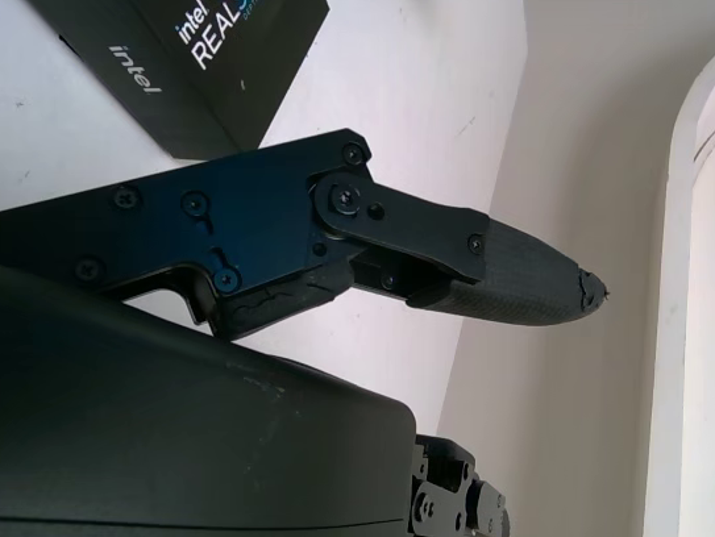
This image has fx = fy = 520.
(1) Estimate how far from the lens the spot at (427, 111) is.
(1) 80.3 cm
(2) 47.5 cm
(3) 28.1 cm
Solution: 2
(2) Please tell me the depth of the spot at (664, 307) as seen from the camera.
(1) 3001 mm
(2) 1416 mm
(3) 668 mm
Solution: 3
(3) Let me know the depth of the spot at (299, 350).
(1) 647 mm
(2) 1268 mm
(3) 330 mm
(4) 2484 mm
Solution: 3
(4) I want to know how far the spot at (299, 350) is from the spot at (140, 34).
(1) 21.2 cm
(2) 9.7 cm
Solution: 1
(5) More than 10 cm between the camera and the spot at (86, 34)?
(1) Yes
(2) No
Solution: 1
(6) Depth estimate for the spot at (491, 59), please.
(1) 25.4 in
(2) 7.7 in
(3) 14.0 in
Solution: 1
